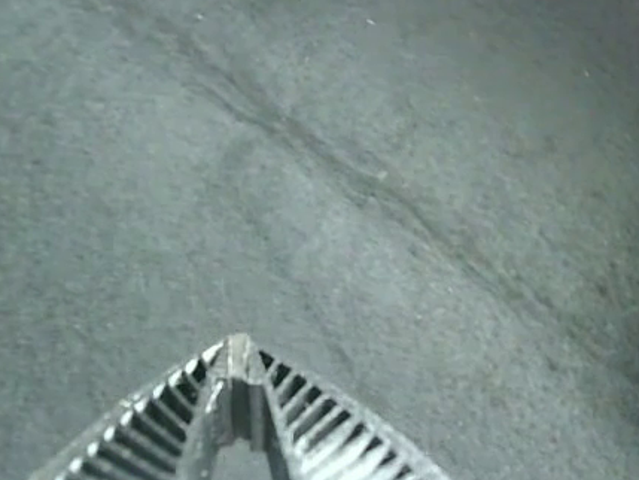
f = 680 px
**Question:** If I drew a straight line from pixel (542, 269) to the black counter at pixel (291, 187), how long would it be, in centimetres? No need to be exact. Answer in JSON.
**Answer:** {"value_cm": 8}

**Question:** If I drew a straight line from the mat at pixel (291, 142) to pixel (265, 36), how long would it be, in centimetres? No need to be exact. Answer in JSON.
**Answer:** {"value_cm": 4}

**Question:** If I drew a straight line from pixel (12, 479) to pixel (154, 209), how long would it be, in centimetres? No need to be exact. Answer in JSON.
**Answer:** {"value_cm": 7}

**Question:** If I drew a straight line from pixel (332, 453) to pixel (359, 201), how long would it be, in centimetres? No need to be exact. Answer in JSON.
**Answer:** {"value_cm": 10}

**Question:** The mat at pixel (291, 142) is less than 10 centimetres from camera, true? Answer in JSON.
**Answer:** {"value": false}

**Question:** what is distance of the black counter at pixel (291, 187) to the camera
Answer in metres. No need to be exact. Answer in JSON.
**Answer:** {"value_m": 0.19}

